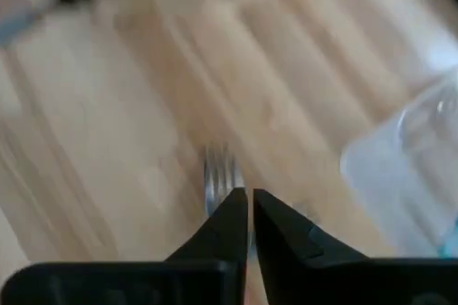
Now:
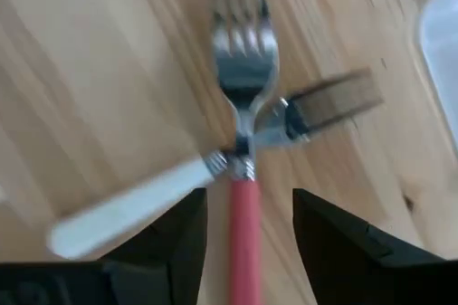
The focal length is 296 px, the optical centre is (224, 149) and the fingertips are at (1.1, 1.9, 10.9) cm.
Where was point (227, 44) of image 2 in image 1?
[213, 192]
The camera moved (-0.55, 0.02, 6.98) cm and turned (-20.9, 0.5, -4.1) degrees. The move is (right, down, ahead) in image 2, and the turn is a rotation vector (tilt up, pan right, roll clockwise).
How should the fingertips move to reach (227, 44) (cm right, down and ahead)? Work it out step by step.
Same point in image 1: (213, 192)
Lens distortion: small
With the camera's turn undone = (213, 192) rotated by (20.9, -0.5, 4.1) degrees = (211, 82)
Parallax in y = 82 - 44 = 38 px
Pixels from centre = 82 - 149 = -67 px
Depth = (focal length * move down - pixels from centre * move ahead) / parallax = (296 * 0.02 - (-67) * 6.98) / 38 = (5.92 - (-467.66)) / 38 = 473.58 / 38 = 12.5 cm
Right of the camera = (x - centre x) * depth / focal length = (227 - 224) * 12.5 / 296 = 0.1 cm
Down from the camera = (y - centre y) * depth / focal length = (44 - 149) * 12.5 / 296 = -4.4 cm
Offset = (right, down, depth) - fingertips = (0.1, -4.4, 12.5) - (1.1, 1.9, 10.9) = (-1.0, -6.3, 1.6) cm
Between the fingers? no
